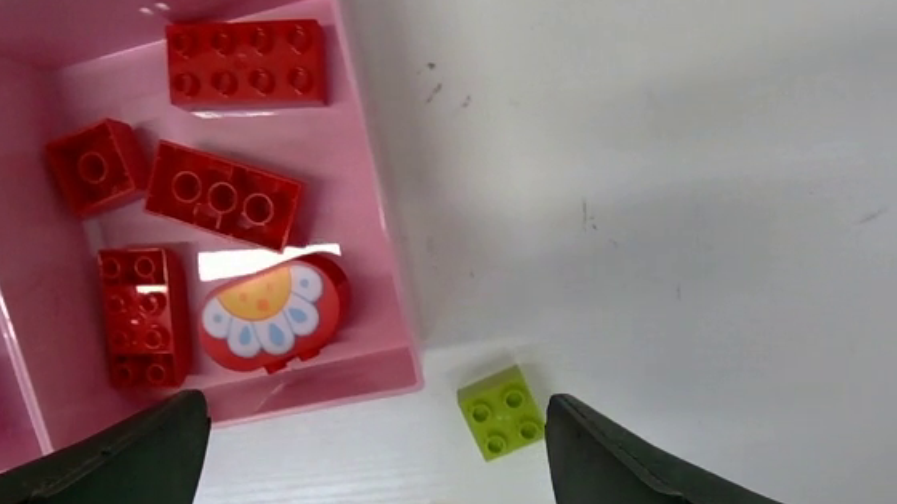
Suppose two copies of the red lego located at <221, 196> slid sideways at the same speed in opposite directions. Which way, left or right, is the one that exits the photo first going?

left

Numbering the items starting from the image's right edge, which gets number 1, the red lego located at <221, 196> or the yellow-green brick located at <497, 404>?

the yellow-green brick

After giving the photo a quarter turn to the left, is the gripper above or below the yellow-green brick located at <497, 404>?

below

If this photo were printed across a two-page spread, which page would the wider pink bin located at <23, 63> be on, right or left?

left

